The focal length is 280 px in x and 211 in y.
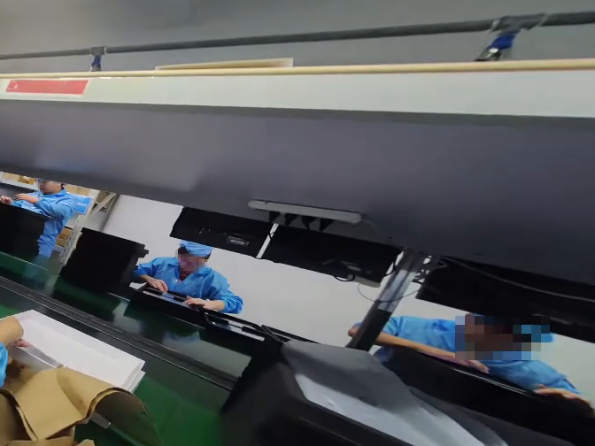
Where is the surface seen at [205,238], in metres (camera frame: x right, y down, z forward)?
(-0.297, 0.076, 1.245)

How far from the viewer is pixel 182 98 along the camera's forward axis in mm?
426

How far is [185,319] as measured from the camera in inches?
50.25

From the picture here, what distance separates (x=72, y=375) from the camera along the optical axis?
295mm

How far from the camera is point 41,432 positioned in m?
0.20

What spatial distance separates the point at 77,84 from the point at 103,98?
0.06 meters

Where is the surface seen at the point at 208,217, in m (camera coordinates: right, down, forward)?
(-0.293, -0.044, 1.285)

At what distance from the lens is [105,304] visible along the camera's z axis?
4.339ft

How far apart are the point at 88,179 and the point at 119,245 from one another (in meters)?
0.50

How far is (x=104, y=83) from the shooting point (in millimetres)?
375

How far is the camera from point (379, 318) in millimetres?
1377

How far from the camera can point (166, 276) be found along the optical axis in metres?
1.51

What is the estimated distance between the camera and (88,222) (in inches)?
82.30

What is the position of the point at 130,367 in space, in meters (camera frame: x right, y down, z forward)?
(-0.246, 0.370, 0.461)
